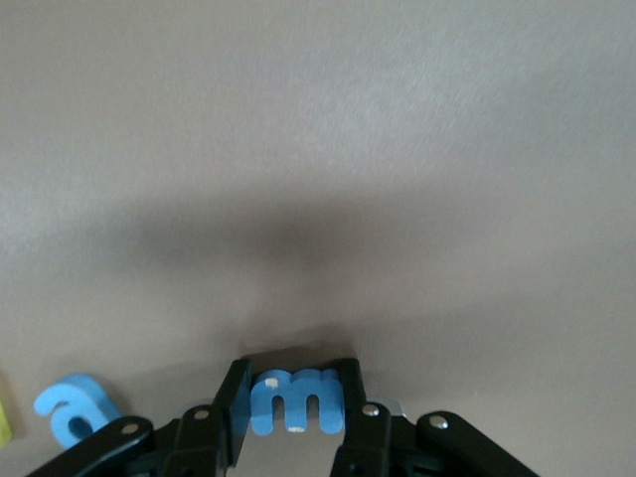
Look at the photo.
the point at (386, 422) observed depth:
0.110 m
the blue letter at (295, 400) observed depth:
0.144 m
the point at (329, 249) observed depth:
0.146 m
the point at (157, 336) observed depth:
0.154 m
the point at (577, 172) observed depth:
0.138 m
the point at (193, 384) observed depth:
0.157 m
